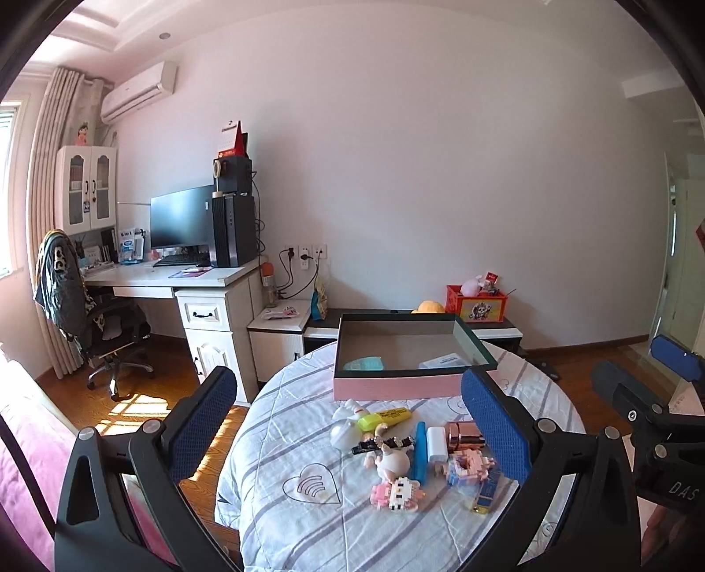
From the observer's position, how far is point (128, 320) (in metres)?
1.326

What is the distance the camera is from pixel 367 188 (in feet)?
4.828

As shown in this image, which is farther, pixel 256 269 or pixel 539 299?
pixel 539 299

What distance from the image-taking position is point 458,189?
4.700 feet

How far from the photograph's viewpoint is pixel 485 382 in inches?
3.47

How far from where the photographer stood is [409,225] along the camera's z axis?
1.511 m

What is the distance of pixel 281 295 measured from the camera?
5.427 ft

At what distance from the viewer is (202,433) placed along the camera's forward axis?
0.073m

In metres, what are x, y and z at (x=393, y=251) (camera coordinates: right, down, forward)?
(0.272, -0.225, 1.559)

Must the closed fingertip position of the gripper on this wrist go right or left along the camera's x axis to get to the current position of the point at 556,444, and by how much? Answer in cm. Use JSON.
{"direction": "right", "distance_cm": 6.0}

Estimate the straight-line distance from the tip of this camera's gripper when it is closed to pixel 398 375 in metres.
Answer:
0.305

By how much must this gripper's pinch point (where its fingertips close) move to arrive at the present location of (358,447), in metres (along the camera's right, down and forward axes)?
(0.014, 0.149, 0.148)

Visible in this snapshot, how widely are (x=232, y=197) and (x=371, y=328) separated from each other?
39.67 inches

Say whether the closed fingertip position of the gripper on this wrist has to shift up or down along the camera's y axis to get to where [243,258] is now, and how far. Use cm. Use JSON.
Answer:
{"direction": "up", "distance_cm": 20.4}

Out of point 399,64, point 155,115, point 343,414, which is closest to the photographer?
point 343,414

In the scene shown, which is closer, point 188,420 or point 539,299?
point 188,420

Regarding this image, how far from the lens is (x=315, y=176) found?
1.471 m

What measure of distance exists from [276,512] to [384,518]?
11.8 cm

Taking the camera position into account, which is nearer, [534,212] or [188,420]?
[188,420]

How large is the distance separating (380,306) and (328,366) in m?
1.164

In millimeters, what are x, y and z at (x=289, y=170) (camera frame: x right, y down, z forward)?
(-340, -702, 1468)

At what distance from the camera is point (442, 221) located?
1.491 metres

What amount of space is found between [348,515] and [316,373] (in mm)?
296

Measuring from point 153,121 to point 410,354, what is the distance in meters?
2.352

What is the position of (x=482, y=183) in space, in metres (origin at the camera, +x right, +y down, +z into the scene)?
(0.820, -0.644, 1.409)

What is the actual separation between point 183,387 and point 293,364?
4.521ft

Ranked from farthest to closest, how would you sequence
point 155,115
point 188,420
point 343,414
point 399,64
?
1. point 155,115
2. point 399,64
3. point 343,414
4. point 188,420
